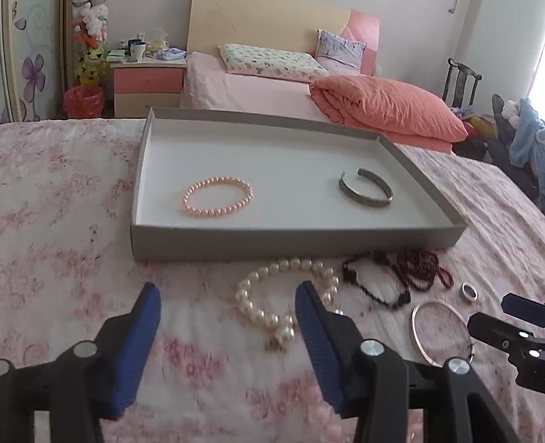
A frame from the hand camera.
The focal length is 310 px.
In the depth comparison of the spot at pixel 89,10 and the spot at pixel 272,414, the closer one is the spot at pixel 272,414.
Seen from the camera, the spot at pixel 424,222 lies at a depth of 328 mm.
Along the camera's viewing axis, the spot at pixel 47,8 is 1090 mm out.
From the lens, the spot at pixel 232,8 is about 1687 mm away.
